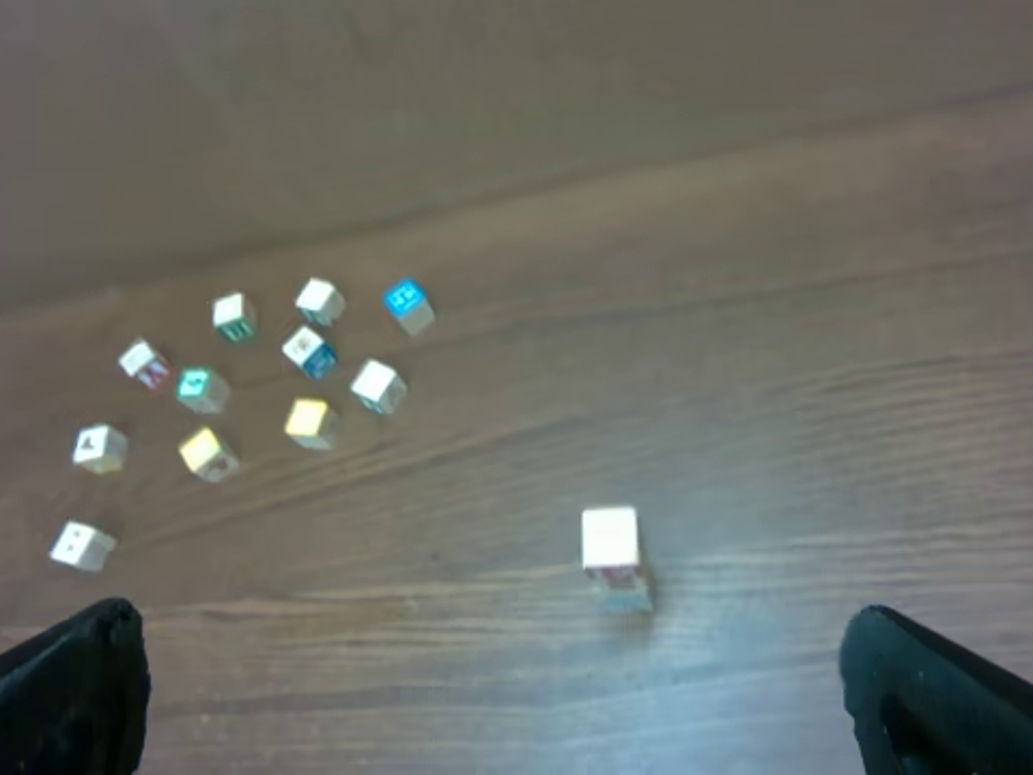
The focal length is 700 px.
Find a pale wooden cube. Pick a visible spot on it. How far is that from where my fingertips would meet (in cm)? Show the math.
Where the fingertips would meet: at (508, 640), depth ≈ 9.5 cm
Pale wooden cube: at (82, 545), depth ≈ 57.0 cm
Ahead = object depth - fingertip depth = 57.0 - 9.5 = 47.5 cm
Right of the fingertips ≈ -35.1 cm
Down from the fingertips ≈ 9.8 cm
Distance = √(ahead² + right² + down²) = √(47.5² + (-35.1)² + 9.8²) = 59.9 cm
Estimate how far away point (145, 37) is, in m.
0.557
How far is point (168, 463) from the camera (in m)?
0.631
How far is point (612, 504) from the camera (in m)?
0.504
